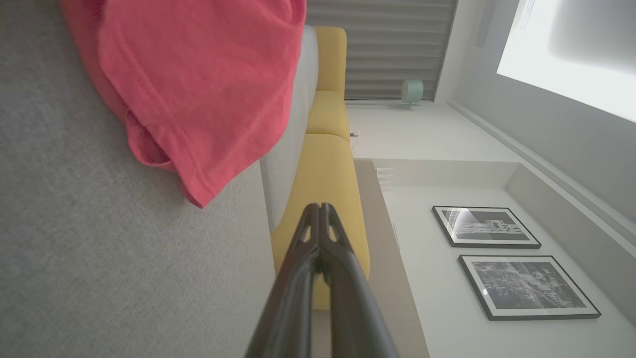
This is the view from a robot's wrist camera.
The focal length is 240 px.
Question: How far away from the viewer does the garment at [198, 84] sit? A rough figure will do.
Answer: 13 centimetres.

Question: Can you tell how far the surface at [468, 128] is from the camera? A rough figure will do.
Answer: 276 centimetres.

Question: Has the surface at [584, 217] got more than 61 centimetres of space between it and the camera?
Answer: Yep.

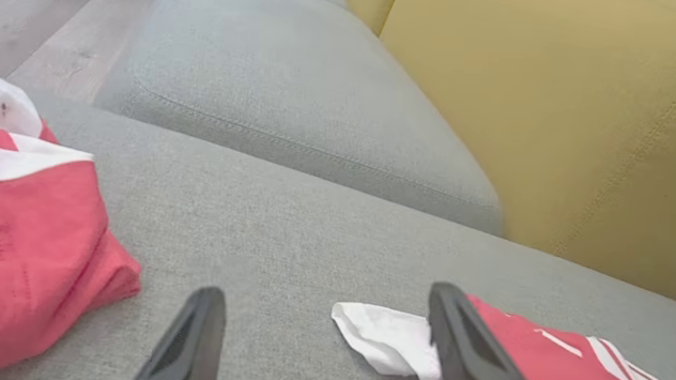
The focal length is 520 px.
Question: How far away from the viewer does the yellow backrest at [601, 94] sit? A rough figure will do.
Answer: 73 centimetres.

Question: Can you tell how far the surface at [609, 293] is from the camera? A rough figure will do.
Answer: 52 centimetres.

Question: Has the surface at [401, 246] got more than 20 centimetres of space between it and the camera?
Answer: Yep.

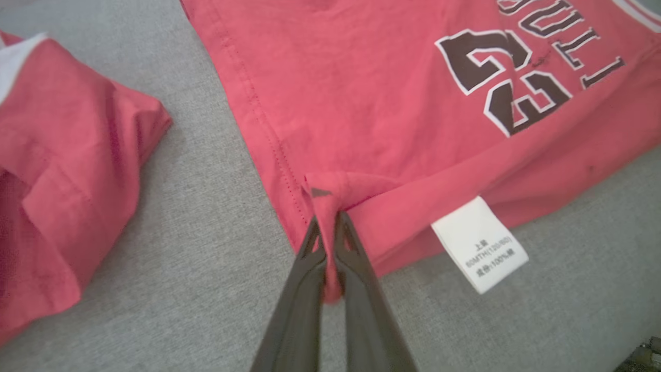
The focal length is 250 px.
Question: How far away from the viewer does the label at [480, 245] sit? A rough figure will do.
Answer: 10 centimetres.

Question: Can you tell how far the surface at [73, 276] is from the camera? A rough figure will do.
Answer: 9 centimetres.

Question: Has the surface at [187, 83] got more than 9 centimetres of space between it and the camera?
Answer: Yep.

